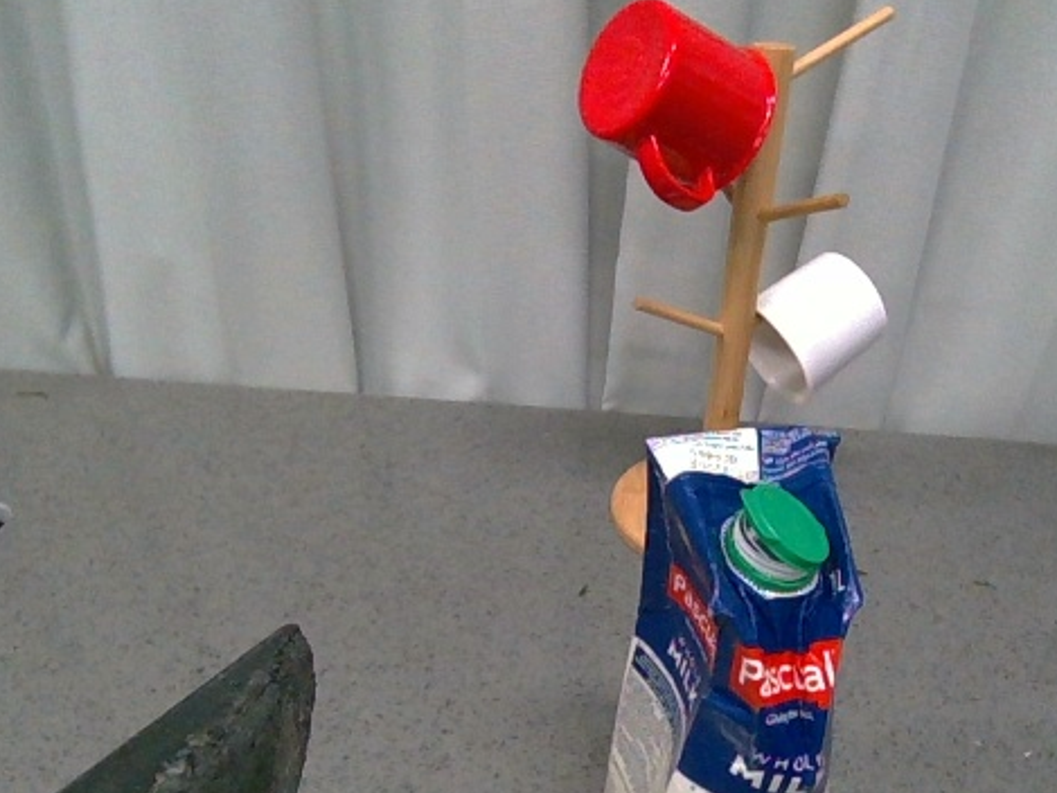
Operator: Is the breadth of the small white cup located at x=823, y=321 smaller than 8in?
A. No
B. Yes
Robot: B
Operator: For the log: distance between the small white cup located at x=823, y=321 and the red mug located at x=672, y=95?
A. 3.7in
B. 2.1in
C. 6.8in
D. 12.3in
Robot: C
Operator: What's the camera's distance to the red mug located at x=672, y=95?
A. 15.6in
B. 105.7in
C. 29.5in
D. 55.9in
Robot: A
